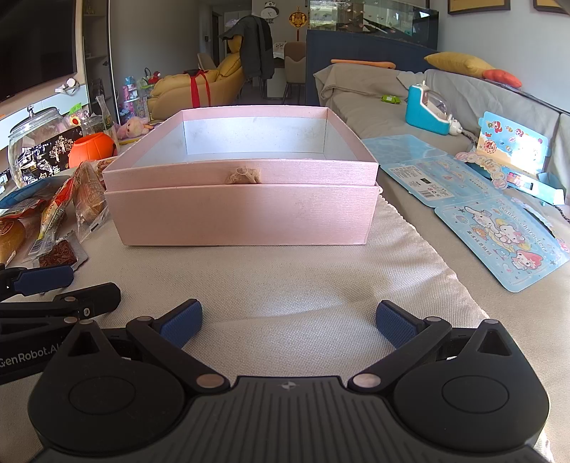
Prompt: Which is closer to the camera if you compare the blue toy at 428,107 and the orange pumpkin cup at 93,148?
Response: The orange pumpkin cup is the nearer one.

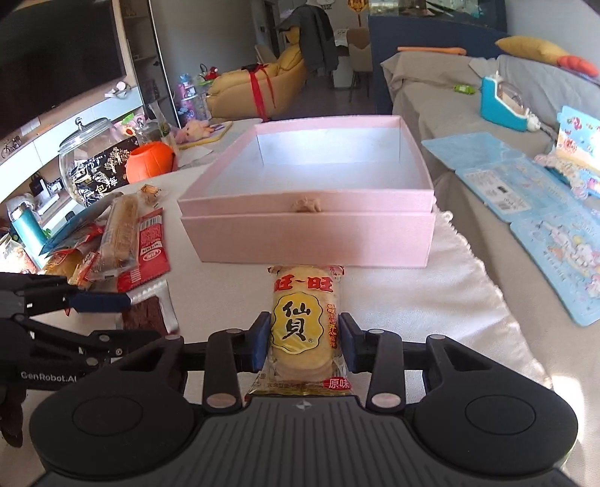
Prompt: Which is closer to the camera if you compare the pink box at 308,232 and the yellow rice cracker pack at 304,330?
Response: The yellow rice cracker pack is the nearer one.

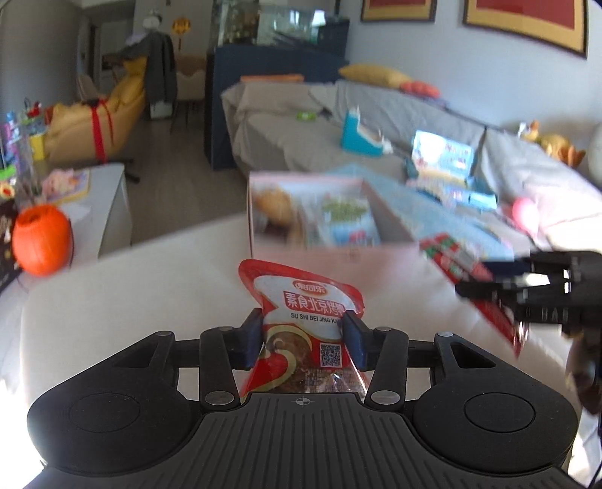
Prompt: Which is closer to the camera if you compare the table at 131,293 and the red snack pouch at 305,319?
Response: The red snack pouch is the nearer one.

